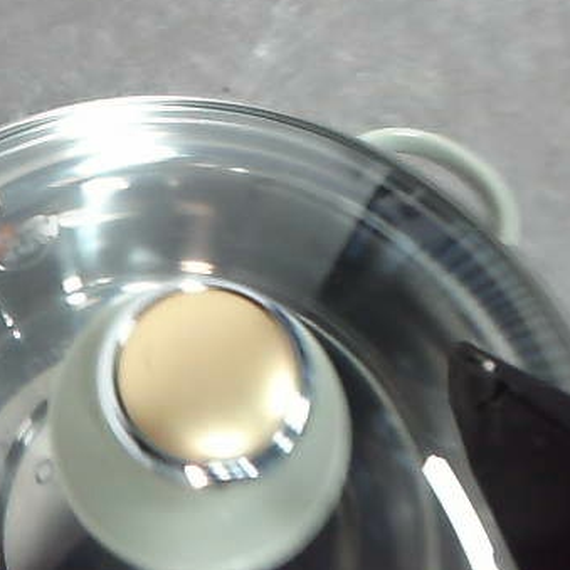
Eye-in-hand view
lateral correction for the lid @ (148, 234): Left.
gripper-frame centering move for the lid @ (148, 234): Left: 2 centimetres, down: 4 centimetres.
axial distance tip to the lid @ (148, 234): 15 centimetres.
